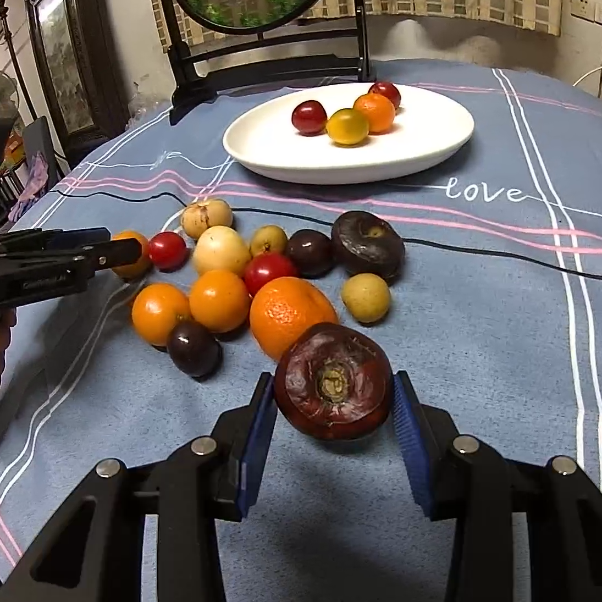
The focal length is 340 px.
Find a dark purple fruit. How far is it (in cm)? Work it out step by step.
Position in the image: (308, 248)
Edge pixels: (296, 232), (326, 272)
Size in pixels = √((326 - 296)² + (272 - 232)²) = 50 px
Physical size ≈ 3.1 cm
Distance = focal length · physical size / size in pixels = 340 · 3.1 / 50 = 21.1 cm
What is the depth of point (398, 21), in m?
0.809
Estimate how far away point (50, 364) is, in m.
0.182
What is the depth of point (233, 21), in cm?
40.8
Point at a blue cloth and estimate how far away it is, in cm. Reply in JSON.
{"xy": [336, 561], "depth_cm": 10.5}
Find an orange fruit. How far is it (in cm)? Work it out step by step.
Position in the image: (287, 305)
Edge pixels: (253, 334), (320, 291)
Size in pixels = √((320 - 253)² + (334 - 291)²) = 80 px
Physical size ≈ 3.8 cm
Distance = focal length · physical size / size in pixels = 340 · 3.8 / 80 = 16.1 cm
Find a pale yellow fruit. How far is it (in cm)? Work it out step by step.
Position in the image: (366, 297)
Edge pixels: (353, 276), (381, 318)
Size in pixels = √((381 - 353)² + (318 - 276)²) = 50 px
Physical size ≈ 2.6 cm
Distance = focal length · physical size / size in pixels = 340 · 2.6 / 50 = 17.7 cm
